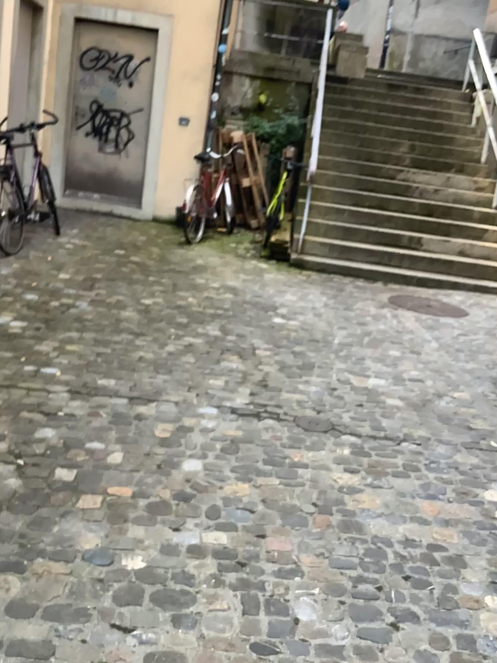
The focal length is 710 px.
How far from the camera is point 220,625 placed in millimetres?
2158

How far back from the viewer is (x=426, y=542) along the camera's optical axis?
106 inches

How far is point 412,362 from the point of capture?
182 inches

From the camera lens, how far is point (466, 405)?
13.2ft

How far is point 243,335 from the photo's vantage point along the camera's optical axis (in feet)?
15.3

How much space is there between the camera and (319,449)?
3.30m

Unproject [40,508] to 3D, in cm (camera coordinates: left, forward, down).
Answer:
(75, 259, 64)

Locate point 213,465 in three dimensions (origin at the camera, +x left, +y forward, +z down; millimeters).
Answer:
(149, 3049, 569)

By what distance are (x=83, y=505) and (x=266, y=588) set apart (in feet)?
2.49

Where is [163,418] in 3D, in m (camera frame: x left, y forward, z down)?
(0.40, 3.39, 0.41)

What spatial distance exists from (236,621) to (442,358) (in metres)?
2.98

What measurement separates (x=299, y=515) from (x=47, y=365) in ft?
5.64

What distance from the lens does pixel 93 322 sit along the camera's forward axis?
452cm

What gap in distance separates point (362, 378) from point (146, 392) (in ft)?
4.31

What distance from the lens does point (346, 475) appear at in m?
3.10

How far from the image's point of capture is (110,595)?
2.22m
